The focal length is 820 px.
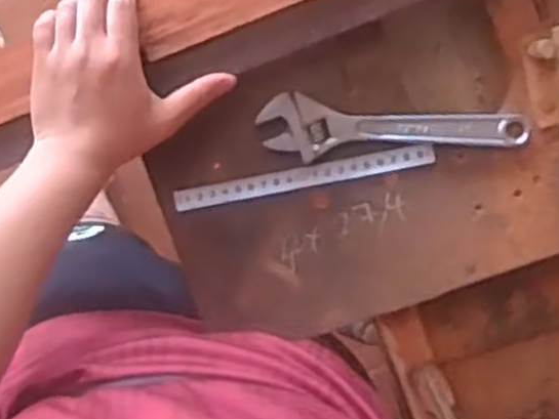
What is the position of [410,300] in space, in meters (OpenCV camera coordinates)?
(0.100, 0.071, 0.671)

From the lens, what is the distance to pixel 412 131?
64.9 cm

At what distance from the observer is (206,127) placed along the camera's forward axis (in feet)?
2.087

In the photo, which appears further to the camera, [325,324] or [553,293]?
[553,293]

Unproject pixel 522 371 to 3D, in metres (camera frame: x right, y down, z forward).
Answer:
(0.203, 0.138, 0.748)

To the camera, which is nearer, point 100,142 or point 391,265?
point 100,142

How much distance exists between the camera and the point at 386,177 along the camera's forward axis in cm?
65.7

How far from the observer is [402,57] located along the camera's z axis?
0.704 meters

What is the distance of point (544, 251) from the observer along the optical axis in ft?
2.235

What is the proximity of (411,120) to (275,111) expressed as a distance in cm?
10.3

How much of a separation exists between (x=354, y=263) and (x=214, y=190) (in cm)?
12.4

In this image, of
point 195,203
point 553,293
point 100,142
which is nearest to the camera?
point 100,142

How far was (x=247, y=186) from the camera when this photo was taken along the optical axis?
651mm

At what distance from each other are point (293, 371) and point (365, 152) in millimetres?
180

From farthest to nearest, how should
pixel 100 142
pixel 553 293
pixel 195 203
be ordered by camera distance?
pixel 553 293 > pixel 195 203 > pixel 100 142

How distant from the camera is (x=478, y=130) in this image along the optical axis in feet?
2.147

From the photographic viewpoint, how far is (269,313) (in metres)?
0.661

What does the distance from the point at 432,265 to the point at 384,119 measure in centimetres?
12.2

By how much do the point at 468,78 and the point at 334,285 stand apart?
8.17 inches

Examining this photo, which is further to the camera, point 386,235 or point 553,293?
point 553,293

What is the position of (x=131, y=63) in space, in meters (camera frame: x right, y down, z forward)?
(-0.104, -0.104, 0.569)

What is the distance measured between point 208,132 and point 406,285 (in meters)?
0.196

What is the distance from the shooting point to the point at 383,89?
654 millimetres
